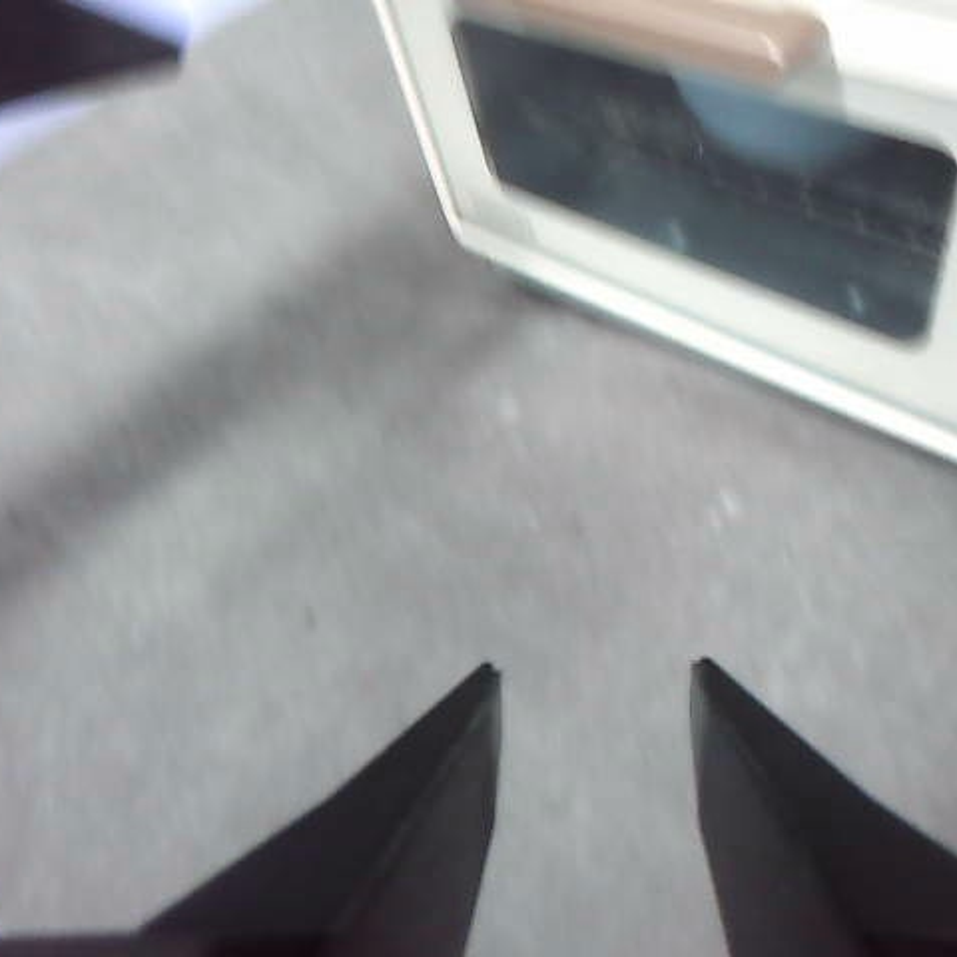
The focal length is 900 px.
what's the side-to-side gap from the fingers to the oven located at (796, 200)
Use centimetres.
Close to 7.4cm right.
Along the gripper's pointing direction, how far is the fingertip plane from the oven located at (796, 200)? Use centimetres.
That'd be 23.9cm.
